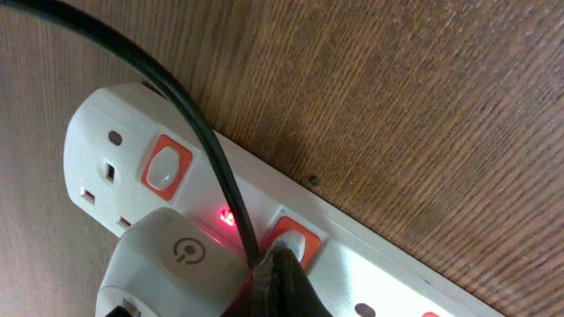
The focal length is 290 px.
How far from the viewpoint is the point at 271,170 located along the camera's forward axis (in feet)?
0.367

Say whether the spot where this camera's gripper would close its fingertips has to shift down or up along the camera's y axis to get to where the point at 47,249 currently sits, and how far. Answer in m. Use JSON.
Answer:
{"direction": "down", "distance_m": 0.044}

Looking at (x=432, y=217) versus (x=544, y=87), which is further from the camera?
(x=432, y=217)

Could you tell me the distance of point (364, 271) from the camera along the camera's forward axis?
94 millimetres

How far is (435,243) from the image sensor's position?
4.03 inches

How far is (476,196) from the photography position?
0.091m

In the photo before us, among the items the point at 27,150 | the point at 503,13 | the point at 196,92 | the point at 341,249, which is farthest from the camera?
the point at 27,150

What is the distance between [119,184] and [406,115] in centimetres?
11.6

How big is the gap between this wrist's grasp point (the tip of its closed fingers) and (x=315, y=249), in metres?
0.013

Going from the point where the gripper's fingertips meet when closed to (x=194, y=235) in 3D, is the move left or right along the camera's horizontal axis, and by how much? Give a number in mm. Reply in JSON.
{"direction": "left", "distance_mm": 27}

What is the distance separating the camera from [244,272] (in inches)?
3.42

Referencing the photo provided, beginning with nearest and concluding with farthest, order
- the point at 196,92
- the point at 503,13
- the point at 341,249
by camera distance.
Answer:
the point at 503,13, the point at 341,249, the point at 196,92

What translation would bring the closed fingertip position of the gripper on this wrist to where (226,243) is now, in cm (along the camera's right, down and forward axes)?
(-1.8, -0.5, 0.4)

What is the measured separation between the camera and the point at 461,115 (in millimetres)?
85

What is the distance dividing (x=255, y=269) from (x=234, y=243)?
0.026 metres

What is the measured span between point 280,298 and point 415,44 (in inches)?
3.11

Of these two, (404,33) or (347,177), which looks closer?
(404,33)

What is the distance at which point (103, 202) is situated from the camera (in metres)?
0.131

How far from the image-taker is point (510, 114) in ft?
0.263

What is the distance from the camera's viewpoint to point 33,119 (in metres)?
0.179

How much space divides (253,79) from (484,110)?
0.248 feet

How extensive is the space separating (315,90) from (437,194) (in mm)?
54

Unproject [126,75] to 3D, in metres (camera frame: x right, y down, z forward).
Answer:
(-0.072, -0.039, 0.133)

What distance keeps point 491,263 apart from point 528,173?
34mm

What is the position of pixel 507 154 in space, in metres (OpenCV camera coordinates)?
(0.068, -0.001, 0.084)

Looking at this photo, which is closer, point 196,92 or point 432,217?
point 432,217

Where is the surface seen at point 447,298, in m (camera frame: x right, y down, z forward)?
(0.055, 0.047, 0.094)
